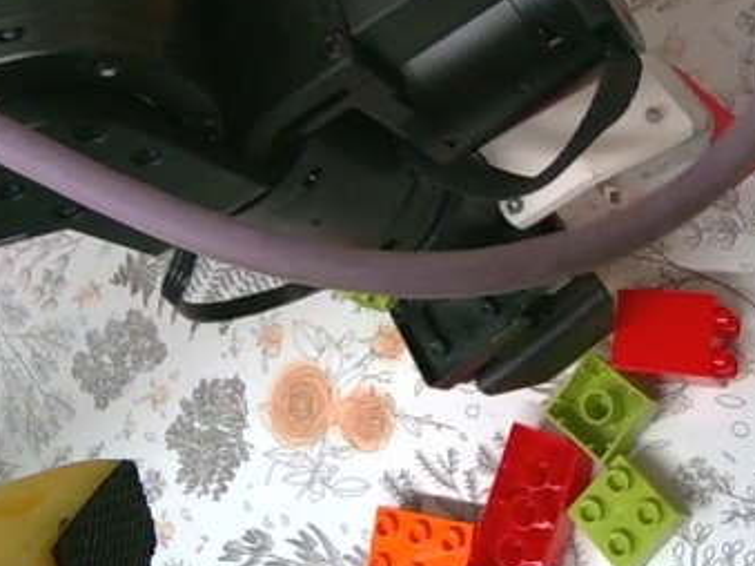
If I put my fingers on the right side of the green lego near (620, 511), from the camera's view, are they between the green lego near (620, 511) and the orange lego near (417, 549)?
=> no
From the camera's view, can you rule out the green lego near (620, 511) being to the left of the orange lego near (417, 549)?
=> yes
